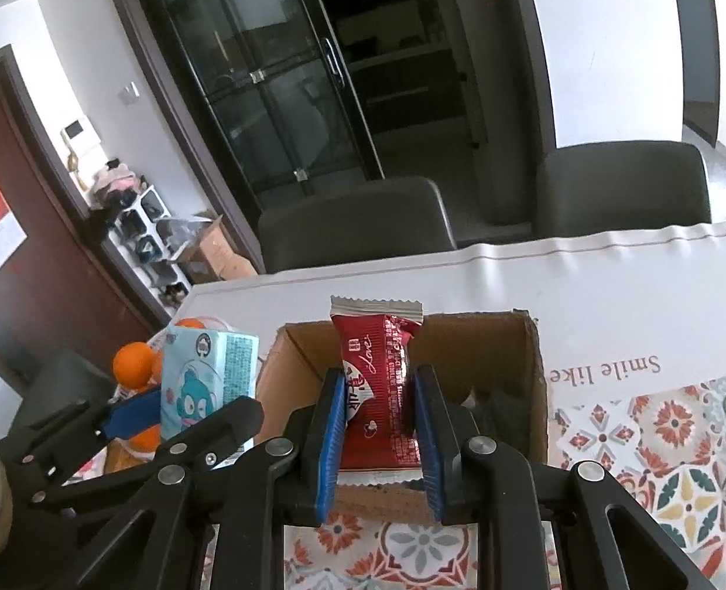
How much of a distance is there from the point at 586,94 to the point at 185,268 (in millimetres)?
2013

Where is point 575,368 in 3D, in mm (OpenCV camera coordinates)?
(247, 88, 363)

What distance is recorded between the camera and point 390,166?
101.79 inches

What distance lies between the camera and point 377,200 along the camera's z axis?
59.6 cm

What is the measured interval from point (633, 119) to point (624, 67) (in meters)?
0.215

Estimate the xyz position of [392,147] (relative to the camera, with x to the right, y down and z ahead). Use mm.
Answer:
(239, -1219, 2818)

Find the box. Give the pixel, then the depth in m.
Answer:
(513,350), 0.294 m

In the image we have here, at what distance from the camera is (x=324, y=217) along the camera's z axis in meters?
0.640

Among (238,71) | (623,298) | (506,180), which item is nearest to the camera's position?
(623,298)

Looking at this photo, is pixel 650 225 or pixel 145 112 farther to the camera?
pixel 145 112

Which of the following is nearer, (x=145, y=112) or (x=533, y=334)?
(x=533, y=334)

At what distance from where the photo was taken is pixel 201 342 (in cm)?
14.6

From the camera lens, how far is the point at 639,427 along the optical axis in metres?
0.280

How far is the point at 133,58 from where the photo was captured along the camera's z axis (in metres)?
1.127

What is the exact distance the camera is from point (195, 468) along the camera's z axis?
0.345 feet

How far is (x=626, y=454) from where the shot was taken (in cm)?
26.8

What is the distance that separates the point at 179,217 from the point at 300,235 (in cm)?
129.7

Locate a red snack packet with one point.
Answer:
[378, 396]

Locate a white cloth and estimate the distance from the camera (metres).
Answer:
(636, 279), 0.407 metres

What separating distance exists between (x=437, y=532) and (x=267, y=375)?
0.225 meters

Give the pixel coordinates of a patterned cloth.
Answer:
(723, 455)
